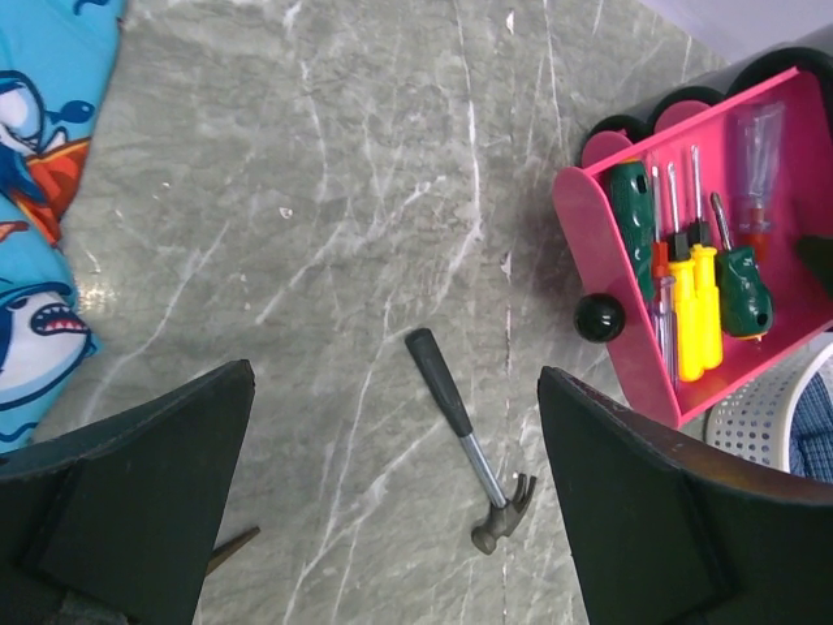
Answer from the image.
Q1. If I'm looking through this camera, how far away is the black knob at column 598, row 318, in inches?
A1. 11.6

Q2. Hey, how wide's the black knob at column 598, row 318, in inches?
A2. 1.1

